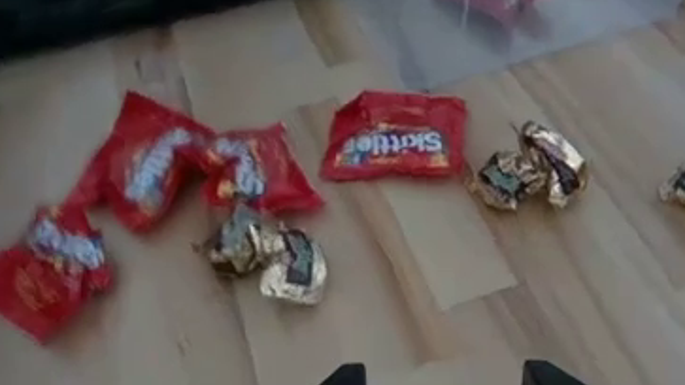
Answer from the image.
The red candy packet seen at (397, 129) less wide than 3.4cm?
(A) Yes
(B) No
(B) No
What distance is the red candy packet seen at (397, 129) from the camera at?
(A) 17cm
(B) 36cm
(B) 36cm
